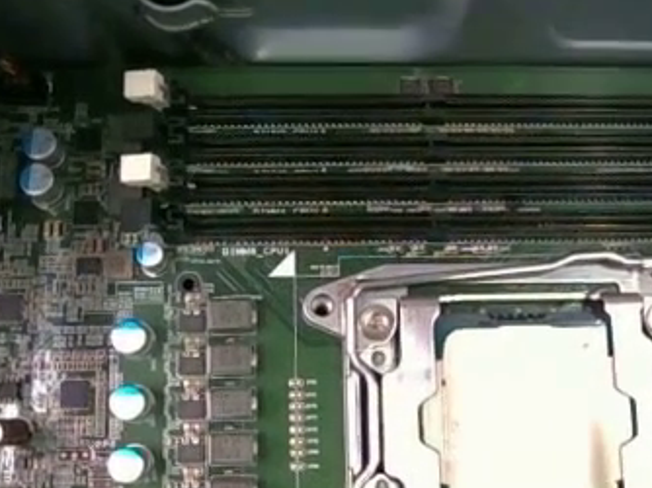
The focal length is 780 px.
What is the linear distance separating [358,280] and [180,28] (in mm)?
73

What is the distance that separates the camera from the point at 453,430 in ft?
0.577

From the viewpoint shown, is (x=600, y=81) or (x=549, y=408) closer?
(x=549, y=408)

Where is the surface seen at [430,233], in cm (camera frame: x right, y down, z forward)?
(2.6, -0.2, 19.3)

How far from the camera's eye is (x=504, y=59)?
206 mm

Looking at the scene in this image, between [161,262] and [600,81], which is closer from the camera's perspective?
[161,262]

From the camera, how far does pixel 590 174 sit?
0.196 metres

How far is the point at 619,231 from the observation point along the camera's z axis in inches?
7.61

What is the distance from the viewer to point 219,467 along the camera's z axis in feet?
0.585

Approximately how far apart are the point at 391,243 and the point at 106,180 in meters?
0.073

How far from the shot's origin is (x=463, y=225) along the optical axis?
193 millimetres

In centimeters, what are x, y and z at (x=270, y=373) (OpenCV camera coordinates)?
(-1.3, 3.1, 18.5)

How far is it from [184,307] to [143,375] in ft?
0.062

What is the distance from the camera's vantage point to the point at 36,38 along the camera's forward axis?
0.191 metres

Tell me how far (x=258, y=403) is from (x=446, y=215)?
0.213ft

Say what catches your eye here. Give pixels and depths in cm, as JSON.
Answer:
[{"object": "cpu", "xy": [529, 414], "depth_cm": 17.7}]

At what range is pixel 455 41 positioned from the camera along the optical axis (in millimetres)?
199
